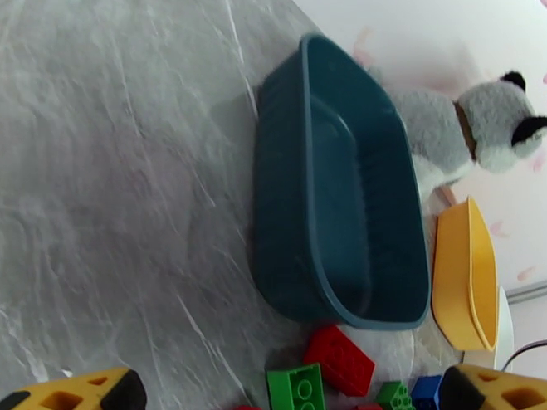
Which piece, left or right, would the green brick at pixel x=295, y=388 land in if the picture were sliced top to bottom at a point between the blue brick at pixel x=424, y=393 and the green brick at pixel x=295, y=388?
Answer:
left
To move the view from the green brick at pixel x=295, y=388 over to the blue brick at pixel x=424, y=393, should the frame pan left or right?
Answer:
right
